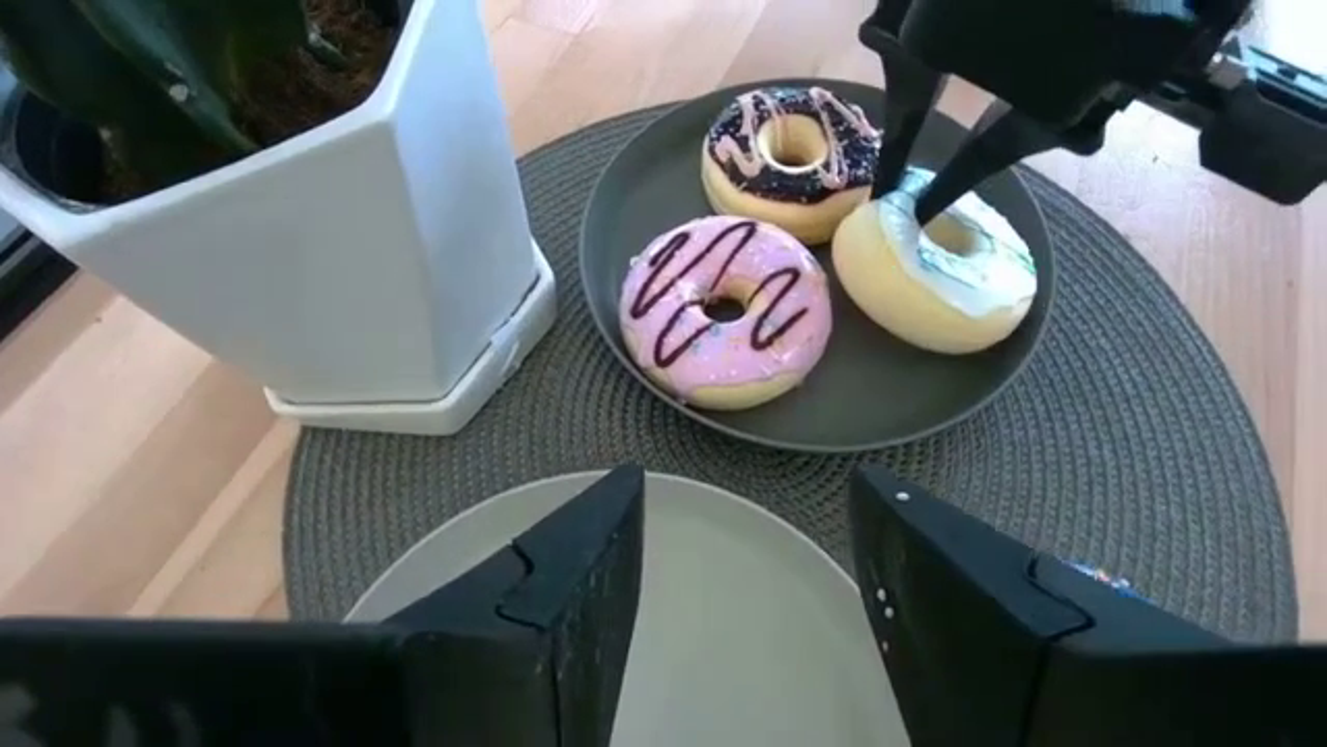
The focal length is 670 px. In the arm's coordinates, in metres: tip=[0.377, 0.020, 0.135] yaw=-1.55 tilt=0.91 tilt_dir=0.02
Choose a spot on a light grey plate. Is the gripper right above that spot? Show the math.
Light grey plate: pixel (706, 561)
Going straight down, the gripper lands at: (702, 650)
Offset right in the image ≈ 0.002 m
Offset up in the image ≈ 0.029 m
Image right, in the arm's axes = (cos(yaw), sin(yaw)) = (cos(-1.55), sin(-1.55)) = (0.021, -1.000)
Image up, in the arm's axes = (-sin(yaw), cos(yaw)) = (1.000, 0.021)
Move = offset right × image right + offset up × image up = 0.002 × (0.021, -1.000) + 0.029 × (1.000, 0.021) = (0.029, -0.001) m
New position = tip + move = (0.377, 0.020) + (0.029, -0.001) = (0.406, 0.019) m
Distance to move = √(0.029² + (-0.001)²) = 0.029 m
Lined up (within 0.02 m)? 0.029 ≥ 0.02, so no
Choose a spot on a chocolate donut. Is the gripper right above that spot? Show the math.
Chocolate donut: pixel (784, 142)
Going straight down, the gripper lands at: (702, 650)
Offset right in the image ≈ 0.040 m
Offset up in the image ≈ 0.208 m
Image right, in the arm's axes = (cos(yaw), sin(yaw)) = (cos(-1.55), sin(-1.55)) = (0.021, -1.000)
Image up, in the arm's axes = (-sin(yaw), cos(yaw)) = (1.000, 0.021)
Move = offset right × image right + offset up × image up = 0.040 × (0.021, -1.000) + 0.208 × (1.000, 0.021) = (0.209, -0.036) m
New position = tip + move = (0.377, 0.020) + (0.209, -0.036) = (0.586, -0.016) m
Distance to move = √(0.209² + (-0.036)²) = 0.212 m
Lined up (within 0.02 m)? 0.212 ≥ 0.02, so no
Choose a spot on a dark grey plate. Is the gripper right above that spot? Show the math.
Dark grey plate: pixel (832, 405)
Going straight down, the gripper lands at: (702, 650)
Offset right in the image ≈ 0.053 m
Offset up in the image ≈ 0.090 m
Image right, in the arm's axes = (cos(yaw), sin(yaw)) = (cos(-1.55), sin(-1.55)) = (0.021, -1.000)
Image up, in the arm's axes = (-sin(yaw), cos(yaw)) = (1.000, 0.021)
Move = offset right × image right + offset up × image up = 0.053 × (0.021, -1.000) + 0.090 × (1.000, 0.021) = (0.091, -0.051) m
New position = tip + move = (0.377, 0.020) + (0.091, -0.051) = (0.468, -0.031) m
Distance to move = √(0.091² + (-0.051)²) = 0.104 m
Lined up (within 0.02 m)? 0.104 ≥ 0.02, so no
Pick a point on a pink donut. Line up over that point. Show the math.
Pink donut: pixel (724, 312)
Going straight down, the gripper lands at: (702, 650)
Offset right in the image ≈ 0.010 m
Offset up in the image ≈ 0.120 m
Image right, in the arm's axes = (cos(yaw), sin(yaw)) = (cos(-1.55), sin(-1.55)) = (0.021, -1.000)
Image up, in the arm's axes = (-sin(yaw), cos(yaw)) = (1.000, 0.021)
Move = offset right × image right + offset up × image up = 0.010 × (0.021, -1.000) + 0.120 × (1.000, 0.021) = (0.120, -0.007) m
New position = tip + move = (0.377, 0.020) + (0.120, -0.007) = (0.497, 0.013) m
Distance to move = √(0.120² + (-0.007)²) = 0.120 m
Lined up already (within 0.02 m)? 0.120 ≥ 0.02, so no
